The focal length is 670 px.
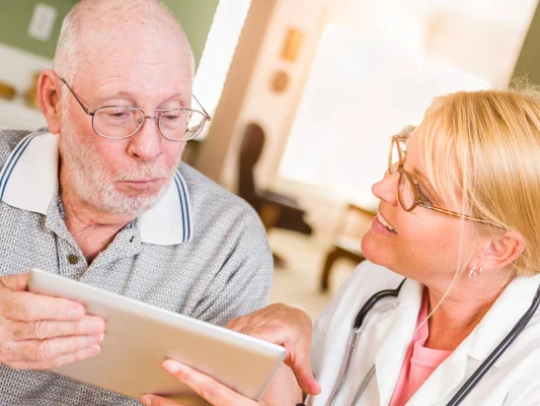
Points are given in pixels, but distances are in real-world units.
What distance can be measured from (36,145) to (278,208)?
6.83ft

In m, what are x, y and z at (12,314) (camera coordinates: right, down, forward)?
(-0.38, 0.16, 0.99)

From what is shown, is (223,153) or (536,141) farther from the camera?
(223,153)

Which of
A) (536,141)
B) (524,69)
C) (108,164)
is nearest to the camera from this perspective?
(536,141)

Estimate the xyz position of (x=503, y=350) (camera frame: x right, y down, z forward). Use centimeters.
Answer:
(42, 26, 119)

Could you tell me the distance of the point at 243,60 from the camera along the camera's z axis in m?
3.33

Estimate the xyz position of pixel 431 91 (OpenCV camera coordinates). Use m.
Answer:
(0.80, -0.55, 3.31)

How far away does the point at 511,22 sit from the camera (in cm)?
334

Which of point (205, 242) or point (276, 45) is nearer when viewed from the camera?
point (205, 242)

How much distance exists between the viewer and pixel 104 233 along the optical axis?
1.46 m

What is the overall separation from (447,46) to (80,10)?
2363 millimetres

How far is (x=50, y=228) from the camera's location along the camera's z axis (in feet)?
4.47

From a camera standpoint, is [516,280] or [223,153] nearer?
[516,280]

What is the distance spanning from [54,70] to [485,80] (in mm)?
2507

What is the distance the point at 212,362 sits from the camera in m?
1.01

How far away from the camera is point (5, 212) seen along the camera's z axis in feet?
4.48

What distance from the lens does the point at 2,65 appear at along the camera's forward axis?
10.2ft

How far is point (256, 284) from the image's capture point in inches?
60.4

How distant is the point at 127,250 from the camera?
4.61 feet

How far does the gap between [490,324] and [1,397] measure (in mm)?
962

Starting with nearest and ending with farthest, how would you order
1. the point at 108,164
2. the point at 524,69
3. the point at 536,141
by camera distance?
the point at 536,141
the point at 108,164
the point at 524,69

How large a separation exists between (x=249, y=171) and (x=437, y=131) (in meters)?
2.28

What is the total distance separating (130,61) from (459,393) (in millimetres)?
893
